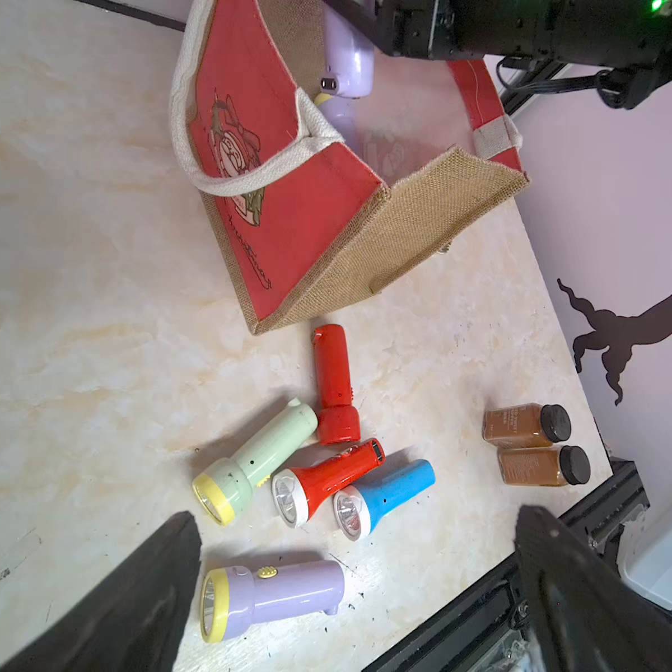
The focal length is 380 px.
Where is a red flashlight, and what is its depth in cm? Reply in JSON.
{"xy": [303, 488], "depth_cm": 33.7}
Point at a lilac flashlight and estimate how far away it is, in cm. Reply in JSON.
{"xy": [278, 593], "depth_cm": 31.0}
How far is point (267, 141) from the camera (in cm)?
26.1
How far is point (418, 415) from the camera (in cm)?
48.8
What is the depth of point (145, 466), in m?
0.32
